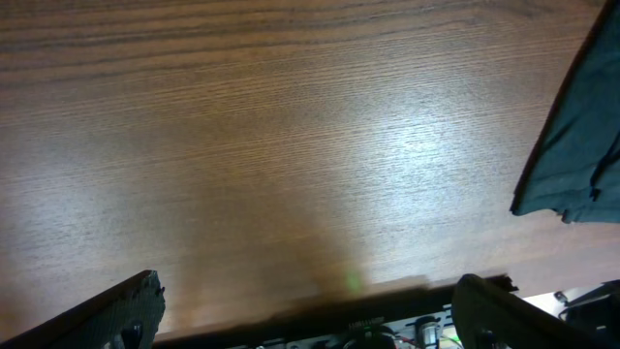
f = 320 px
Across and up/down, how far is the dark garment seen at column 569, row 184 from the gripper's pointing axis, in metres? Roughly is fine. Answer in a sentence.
It's 0.26 m to the right and 0.07 m down in the gripper's frame.
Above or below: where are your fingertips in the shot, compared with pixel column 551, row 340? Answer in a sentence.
The fingertips appear above pixel column 551, row 340 in the shot.
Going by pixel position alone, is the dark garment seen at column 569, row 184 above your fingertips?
Yes.
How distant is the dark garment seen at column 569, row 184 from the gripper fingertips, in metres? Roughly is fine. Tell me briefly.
About 0.35 m.
